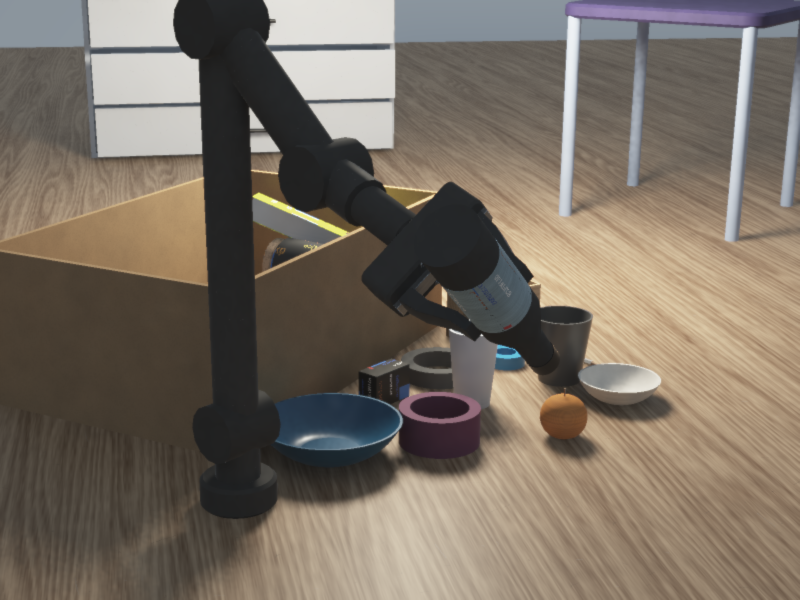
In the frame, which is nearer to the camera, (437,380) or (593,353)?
(437,380)

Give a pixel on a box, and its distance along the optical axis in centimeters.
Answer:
(385, 381), 170.8 centimeters

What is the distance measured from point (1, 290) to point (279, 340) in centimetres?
38.1

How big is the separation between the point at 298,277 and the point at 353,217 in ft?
1.317

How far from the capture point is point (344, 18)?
331.2cm

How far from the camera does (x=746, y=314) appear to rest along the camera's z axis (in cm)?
212.2

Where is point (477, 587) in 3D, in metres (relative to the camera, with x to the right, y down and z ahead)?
(0.078, 0.290, 1.266)

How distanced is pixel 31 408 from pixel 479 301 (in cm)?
86.2

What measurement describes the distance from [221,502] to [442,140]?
238.6 cm

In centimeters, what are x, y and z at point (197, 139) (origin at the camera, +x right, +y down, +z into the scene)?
(-53.9, -42.8, 334.2)

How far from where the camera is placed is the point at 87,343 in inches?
63.40

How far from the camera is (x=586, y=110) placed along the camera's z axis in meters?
4.213

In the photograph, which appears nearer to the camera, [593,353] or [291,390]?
[291,390]

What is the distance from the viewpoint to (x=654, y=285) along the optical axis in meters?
2.279

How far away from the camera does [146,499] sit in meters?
1.446

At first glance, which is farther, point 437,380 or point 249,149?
point 437,380

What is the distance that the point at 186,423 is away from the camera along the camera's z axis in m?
1.570

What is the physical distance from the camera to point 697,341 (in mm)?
1988
